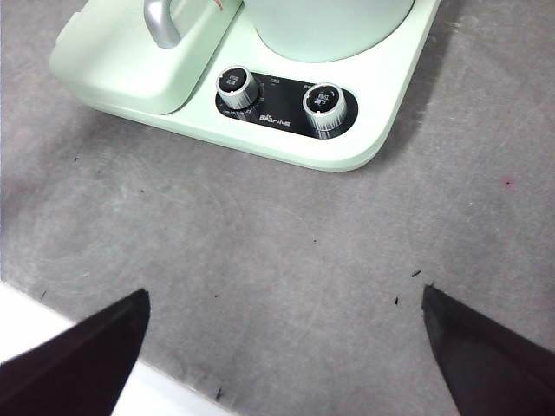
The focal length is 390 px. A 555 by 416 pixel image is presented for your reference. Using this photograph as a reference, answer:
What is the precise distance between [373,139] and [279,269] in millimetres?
137

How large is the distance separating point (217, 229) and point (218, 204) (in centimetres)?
2.7

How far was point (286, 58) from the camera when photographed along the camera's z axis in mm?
360

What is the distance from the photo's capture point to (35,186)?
1.512 ft

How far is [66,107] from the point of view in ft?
1.643

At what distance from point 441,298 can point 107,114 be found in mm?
469

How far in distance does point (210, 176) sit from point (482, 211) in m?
0.253

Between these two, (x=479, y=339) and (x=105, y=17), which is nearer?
(x=479, y=339)

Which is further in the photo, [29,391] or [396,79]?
[396,79]

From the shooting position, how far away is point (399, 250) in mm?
323

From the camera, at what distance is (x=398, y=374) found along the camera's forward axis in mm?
289

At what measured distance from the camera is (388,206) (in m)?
0.339

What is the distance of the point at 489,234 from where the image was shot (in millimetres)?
309

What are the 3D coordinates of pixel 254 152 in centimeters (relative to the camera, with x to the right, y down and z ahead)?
(-2.7, -4.9, 35.6)

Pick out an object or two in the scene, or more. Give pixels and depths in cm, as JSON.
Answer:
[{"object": "dark grey table", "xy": [286, 243], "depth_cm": 35.1}]

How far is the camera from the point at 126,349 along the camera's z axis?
4.23 inches

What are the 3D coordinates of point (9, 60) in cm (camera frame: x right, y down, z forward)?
(-40.6, -21.6, 57.5)

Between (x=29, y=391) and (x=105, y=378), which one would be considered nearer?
(x=29, y=391)
